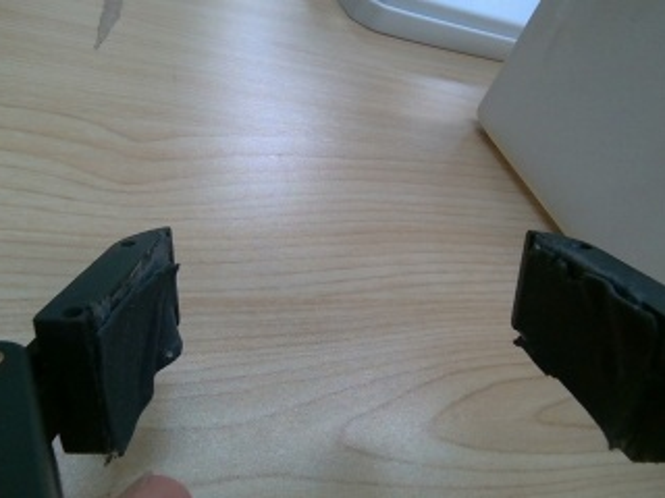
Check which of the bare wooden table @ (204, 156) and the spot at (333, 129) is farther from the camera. Of the bare wooden table @ (204, 156) and the spot at (333, 129), the more remote from the camera is the spot at (333, 129).
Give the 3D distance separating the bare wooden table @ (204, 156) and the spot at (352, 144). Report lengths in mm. The actual distance between the bare wooden table @ (204, 156) and the spot at (352, 144) is close to 73 millimetres.
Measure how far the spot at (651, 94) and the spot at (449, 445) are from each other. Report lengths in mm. From the spot at (651, 94) to the spot at (449, 445) it is 153 millimetres.
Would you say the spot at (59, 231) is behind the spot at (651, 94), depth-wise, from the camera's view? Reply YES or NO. NO
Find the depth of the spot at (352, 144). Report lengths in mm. The depth at the spot at (352, 144) is 215 millimetres.
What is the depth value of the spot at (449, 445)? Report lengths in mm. Relative to the camera, the spot at (449, 445) sits at a depth of 127 millimetres.
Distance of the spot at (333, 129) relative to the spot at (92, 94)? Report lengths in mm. A straight line from the spot at (92, 94) to the spot at (333, 129) would be 107 millimetres long.
